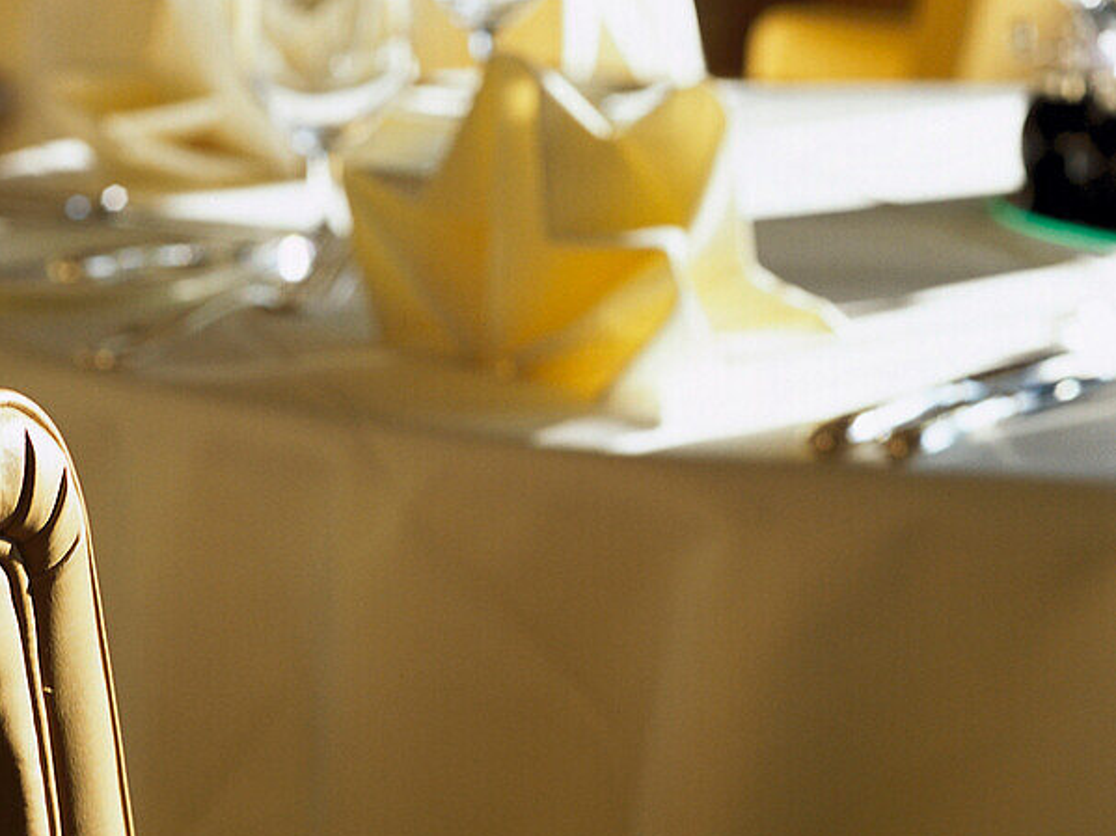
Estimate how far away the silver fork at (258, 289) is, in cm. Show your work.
Opposite edges: (84, 359), (349, 251)
Real span ~ 15.6 cm
Span in pixels = sqrt((349 - 84)**2 + (359 - 251)**2) = 286 px
Focal length ~ 2600 px
Depth = focal length * real span / span in pixels = 2600 * 15.6 / 286 = 141.8 cm
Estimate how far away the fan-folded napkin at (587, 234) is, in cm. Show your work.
Opposite edges: (373, 316), (832, 316)
Real span ~ 22.3 cm
Span in pixels = 832 - 373 = 459 px
Depth = focal length * real span / span in pixels = 2600 * 22.3 / 459 = 126.3 cm
